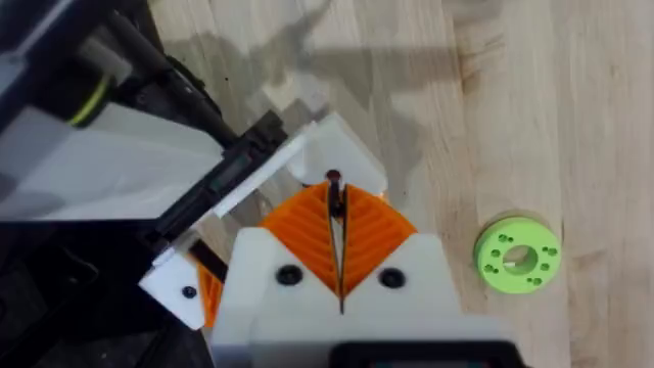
Q1. Camera-to-pixel 512,20 range?
A1. approx. 361 mm

Q2. Camera-to-pixel 384,178 range?
A2. approx. 219 mm

Q3. Camera-to-holder at 517,255 range?
A3. approx. 426 mm

Q4. Camera-to-pixel 587,33 range?
A4. approx. 362 mm

Q5. Camera-to-pixel 262,162 range?
A5. approx. 205 mm

Q6. Camera-to-pixel 532,121 range?
A6. approx. 386 mm

Q7. Estimate how far pixel 587,33 lies from the holder at 517,255 in the physical scene.
A7. approx. 240 mm

